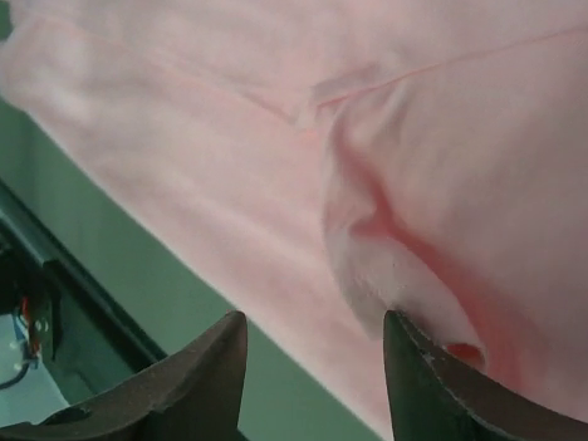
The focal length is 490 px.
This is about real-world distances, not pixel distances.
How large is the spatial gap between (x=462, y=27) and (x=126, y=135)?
22.3cm

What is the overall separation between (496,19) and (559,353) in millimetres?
94

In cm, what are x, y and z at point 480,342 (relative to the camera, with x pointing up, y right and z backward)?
(-3.6, 5.5, -13.9)

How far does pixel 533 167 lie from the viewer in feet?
0.426

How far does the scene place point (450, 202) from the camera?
0.492ft

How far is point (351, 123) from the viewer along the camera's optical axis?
0.174 meters

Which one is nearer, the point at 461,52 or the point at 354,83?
the point at 461,52

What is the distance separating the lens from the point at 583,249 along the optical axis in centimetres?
12.2

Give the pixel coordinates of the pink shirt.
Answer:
[364, 111]

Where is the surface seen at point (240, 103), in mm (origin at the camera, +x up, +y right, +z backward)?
(51, -23, -221)

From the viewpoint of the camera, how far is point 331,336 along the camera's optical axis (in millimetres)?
196

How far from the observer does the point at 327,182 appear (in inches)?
7.10

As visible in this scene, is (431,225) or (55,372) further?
(55,372)

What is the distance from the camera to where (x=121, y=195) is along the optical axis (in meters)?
0.321

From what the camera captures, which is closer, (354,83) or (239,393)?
(239,393)

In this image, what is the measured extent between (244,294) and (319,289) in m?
0.052

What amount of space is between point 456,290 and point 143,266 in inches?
8.94

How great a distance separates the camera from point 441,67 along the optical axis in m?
0.147
